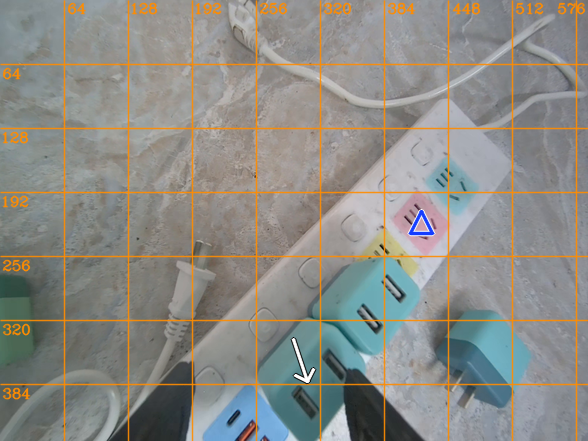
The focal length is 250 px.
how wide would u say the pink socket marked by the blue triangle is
3.4 cm
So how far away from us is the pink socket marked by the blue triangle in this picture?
17.6 cm
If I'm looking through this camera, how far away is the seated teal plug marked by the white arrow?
10.1 cm
